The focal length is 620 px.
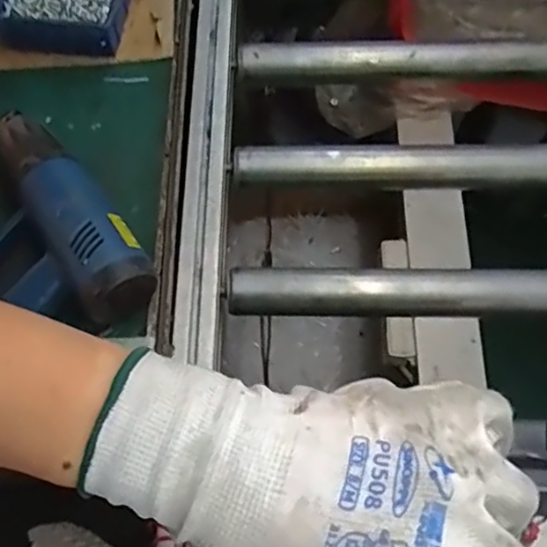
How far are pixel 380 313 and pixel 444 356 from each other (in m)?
0.24

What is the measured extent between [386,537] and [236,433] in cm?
5.7

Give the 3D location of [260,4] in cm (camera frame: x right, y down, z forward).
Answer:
(-2.3, -46.0, 106.0)

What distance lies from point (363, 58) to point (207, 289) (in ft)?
1.13

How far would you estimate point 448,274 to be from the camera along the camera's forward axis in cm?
62.1

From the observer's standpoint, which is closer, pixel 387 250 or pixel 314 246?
pixel 387 250

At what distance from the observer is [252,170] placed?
2.231 feet

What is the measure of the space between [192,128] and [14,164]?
7.75 inches

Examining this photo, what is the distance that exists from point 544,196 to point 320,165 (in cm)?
103.9

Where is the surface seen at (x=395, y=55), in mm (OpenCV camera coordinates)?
(143, -256, 734)

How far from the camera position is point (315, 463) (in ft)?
0.65

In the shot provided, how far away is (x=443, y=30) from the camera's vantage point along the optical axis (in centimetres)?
91.8

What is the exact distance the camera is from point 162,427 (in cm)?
20.2

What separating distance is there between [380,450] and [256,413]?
0.04m

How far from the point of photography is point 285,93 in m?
1.12

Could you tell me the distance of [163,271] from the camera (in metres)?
0.59

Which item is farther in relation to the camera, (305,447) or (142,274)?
(142,274)

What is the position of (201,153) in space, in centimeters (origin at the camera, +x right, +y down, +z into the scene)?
(-7.9, -13.1, 66.9)

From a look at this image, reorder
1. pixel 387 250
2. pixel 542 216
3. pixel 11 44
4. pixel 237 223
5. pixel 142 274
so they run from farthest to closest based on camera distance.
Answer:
1. pixel 542 216
2. pixel 237 223
3. pixel 387 250
4. pixel 11 44
5. pixel 142 274

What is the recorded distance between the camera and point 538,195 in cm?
153.2

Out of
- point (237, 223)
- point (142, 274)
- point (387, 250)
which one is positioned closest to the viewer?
point (142, 274)

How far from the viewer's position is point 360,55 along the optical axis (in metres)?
0.73
